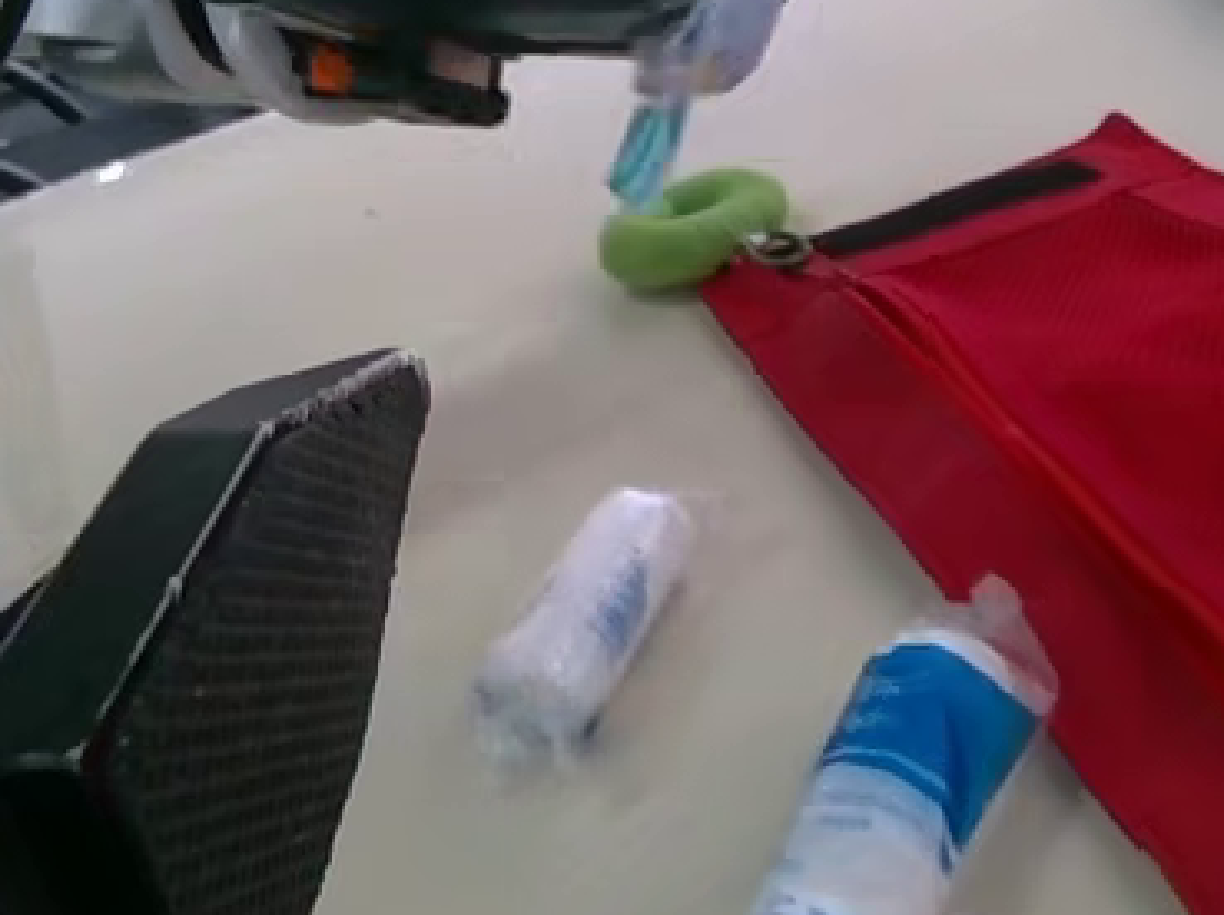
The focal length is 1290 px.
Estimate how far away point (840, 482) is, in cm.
35.8
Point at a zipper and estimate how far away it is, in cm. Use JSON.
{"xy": [910, 336], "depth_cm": 38.2}
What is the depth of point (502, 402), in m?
0.42
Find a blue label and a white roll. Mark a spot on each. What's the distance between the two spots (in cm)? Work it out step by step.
Blue label: at (927, 721), depth ≈ 25.4 cm
White roll: at (552, 671), depth ≈ 29.9 cm
Gap in the image plane ≈ 8.0 cm
Depth gap = 29.9 − 25.4 = 4.5 cm
Total distance = √(gap in the image plane² + depth gap²) = √(8.0² + 4.5²) = 9.2 cm
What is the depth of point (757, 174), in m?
0.48
